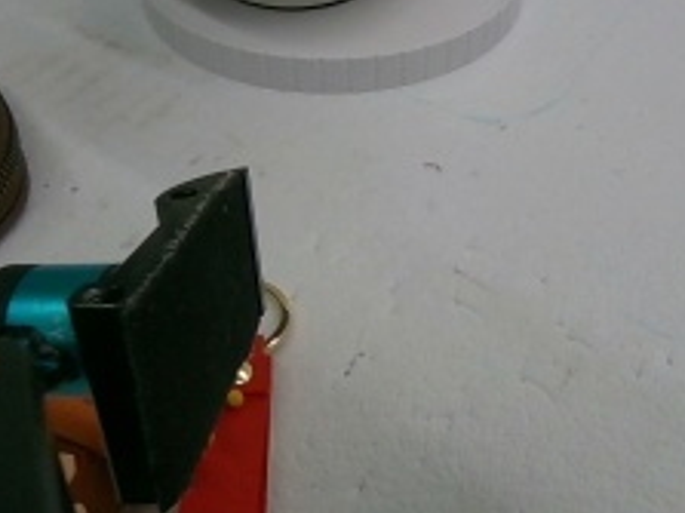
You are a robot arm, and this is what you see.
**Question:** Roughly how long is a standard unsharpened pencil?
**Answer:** About 19 centimetres

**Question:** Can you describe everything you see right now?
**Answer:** I see a pale, scuffed surface with the base of a round white object at the top and the ridged edge of a dark round object at the left. My black gripper is at the lower left, with something shiny and teal beside it. Partly hidden behind the gripper is a red item with gold-coloured studs and a metal ring, next to something orange-brown.

**Question:** Is the point at 41,102 more in the foreground than the red strap @ 225,493? (yes/no)
**Answer:** No

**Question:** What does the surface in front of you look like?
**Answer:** It is a whitish-grey, slightly textured surface with small dark marks and scuffs.

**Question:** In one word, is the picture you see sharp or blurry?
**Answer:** Blurry

**Question:** What is the true 3D distance from the point at 87,290 to the red strap @ 225,493 (cm)? Just the number.
**Answer:** 8.4

**Question:** Estimate depth: the point at 342,379. (Unit: cm) Just the number.
**Answer:** 17.3

